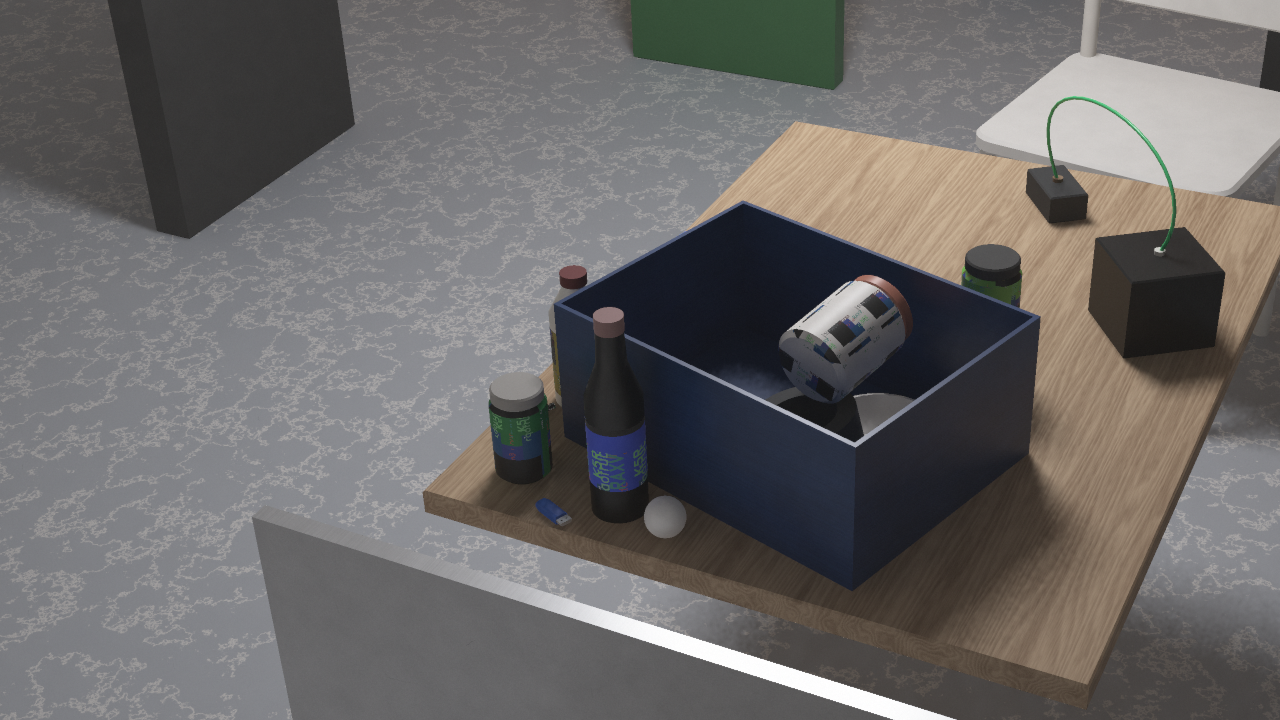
the camera and pixel [623, 256] more than 5 m apart? True or false? -> False.
From the camera, how far is the ball seen at [665, 517]? -> Roughly 1.80 m.
Tell me the distance from the viewpoint to the jar seen at [845, 338]. -> Roughly 1.81 m.
